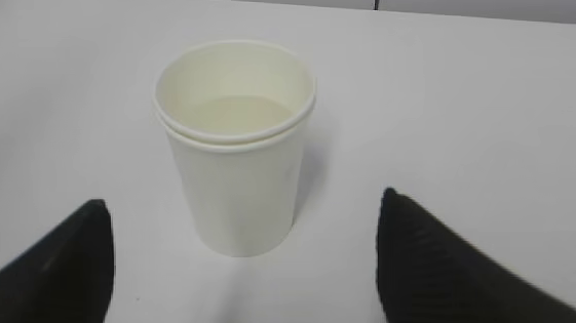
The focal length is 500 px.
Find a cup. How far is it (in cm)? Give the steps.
Pixel: (234, 101)
Opposite edges: (207, 245), (244, 41)
Size in the image = √((244 − 207)² + (245 − 41)²) = 207 px
Physical size ≈ 10.5 cm
Distance = focal length × physical size ÷ size in the image = 500 × 10.5 ÷ 207 = 25.4 cm
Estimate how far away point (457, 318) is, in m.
0.08
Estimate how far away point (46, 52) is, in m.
0.43
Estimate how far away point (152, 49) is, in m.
0.42
